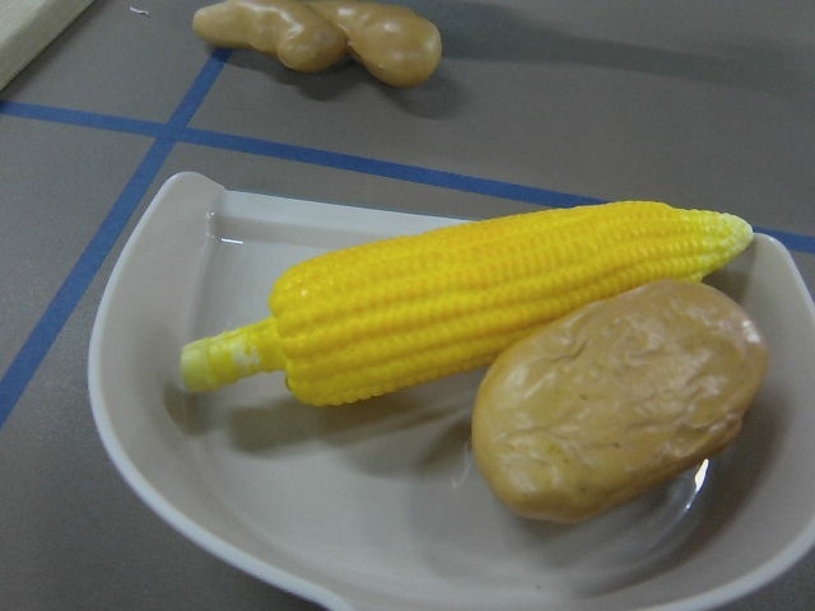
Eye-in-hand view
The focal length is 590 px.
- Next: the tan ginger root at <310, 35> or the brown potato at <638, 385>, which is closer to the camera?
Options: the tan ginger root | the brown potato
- the brown potato
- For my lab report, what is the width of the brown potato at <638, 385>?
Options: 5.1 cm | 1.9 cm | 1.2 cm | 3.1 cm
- 5.1 cm
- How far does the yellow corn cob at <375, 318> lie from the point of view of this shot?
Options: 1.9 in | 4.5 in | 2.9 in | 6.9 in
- 6.9 in
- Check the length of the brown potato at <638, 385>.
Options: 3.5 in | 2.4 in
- 3.5 in
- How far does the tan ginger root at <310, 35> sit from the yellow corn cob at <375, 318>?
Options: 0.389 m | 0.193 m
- 0.193 m
